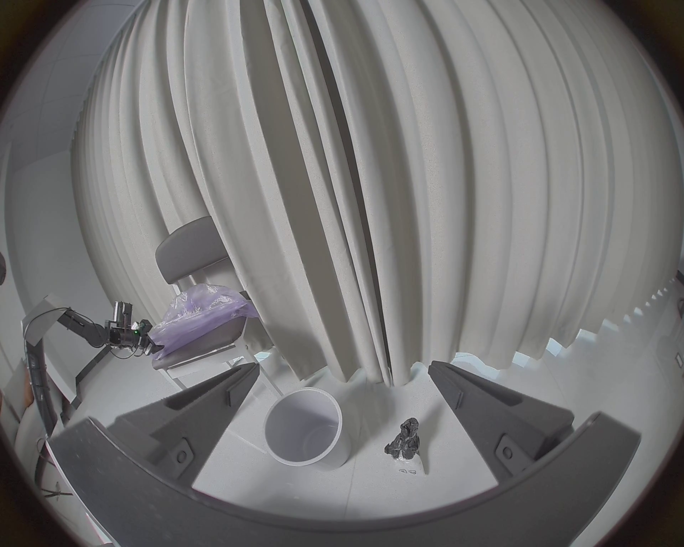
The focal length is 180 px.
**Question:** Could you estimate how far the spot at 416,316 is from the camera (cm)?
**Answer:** about 59.9 cm

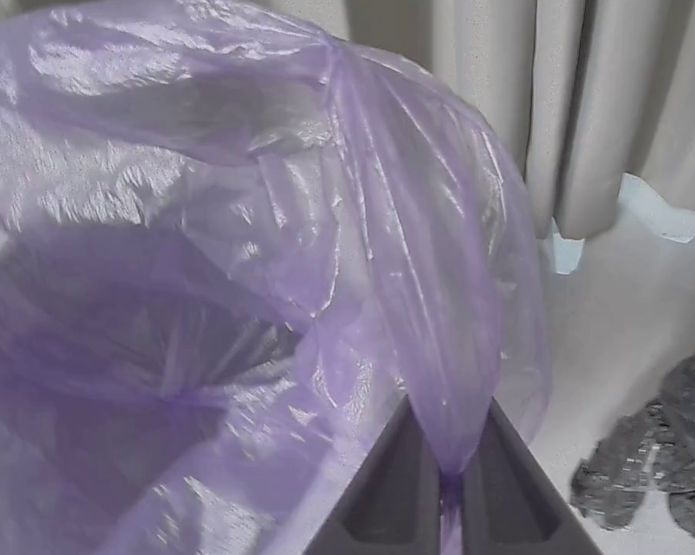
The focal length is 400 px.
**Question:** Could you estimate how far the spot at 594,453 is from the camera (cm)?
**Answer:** about 23.6 cm

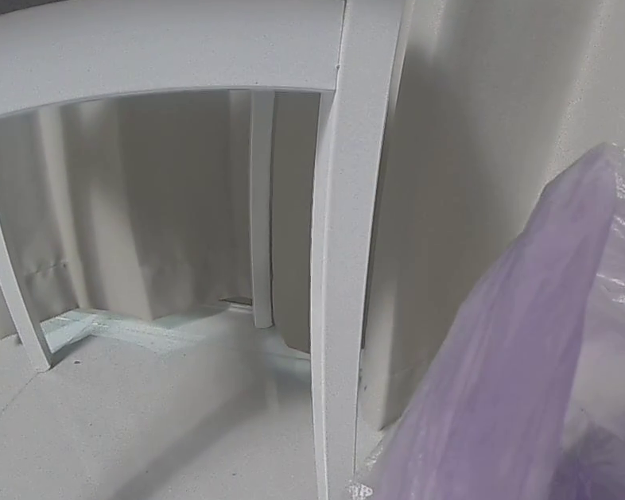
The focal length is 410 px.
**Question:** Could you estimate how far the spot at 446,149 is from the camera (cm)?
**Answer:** about 35.5 cm

